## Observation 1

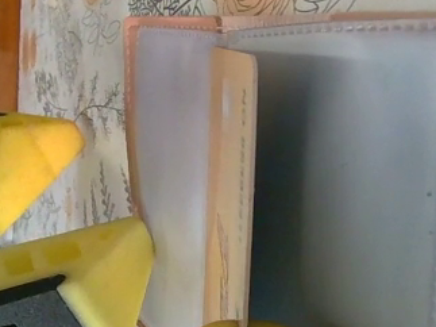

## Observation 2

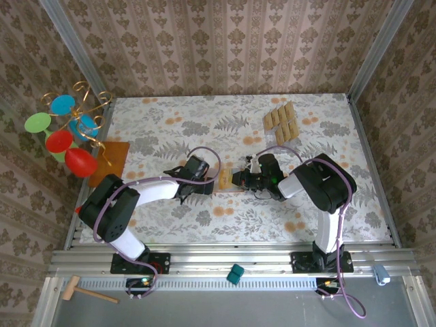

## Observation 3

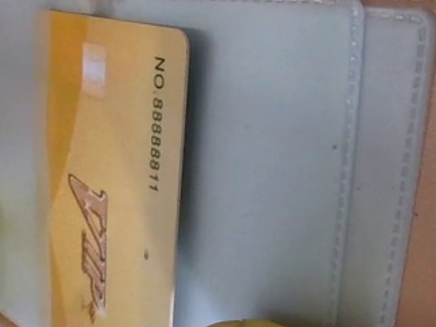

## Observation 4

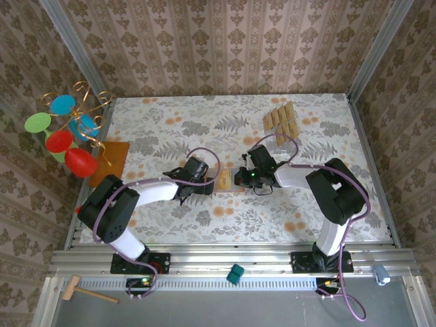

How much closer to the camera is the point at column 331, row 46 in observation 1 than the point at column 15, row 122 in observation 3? 5 centimeters
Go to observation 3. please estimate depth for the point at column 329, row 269 about 9 centimeters
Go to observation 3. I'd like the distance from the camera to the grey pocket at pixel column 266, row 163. about 9 centimeters
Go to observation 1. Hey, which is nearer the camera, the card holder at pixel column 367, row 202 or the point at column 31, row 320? the card holder at pixel column 367, row 202
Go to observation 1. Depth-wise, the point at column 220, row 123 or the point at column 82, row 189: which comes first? the point at column 220, row 123
